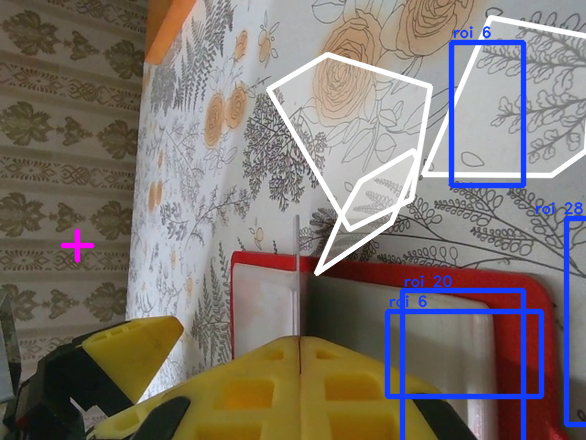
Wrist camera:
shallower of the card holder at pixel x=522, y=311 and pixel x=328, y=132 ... The card holder at pixel x=522, y=311
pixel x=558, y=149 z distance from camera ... 7.5 centimeters
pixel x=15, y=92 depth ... 54.1 centimeters
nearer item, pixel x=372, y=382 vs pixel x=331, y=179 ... Pixel x=372, y=382
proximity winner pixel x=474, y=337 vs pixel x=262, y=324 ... Pixel x=474, y=337
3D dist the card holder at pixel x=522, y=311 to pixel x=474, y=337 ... 1.1 centimeters
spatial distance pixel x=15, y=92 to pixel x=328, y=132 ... 61.6 centimeters
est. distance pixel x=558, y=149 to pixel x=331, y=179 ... 7.7 centimeters
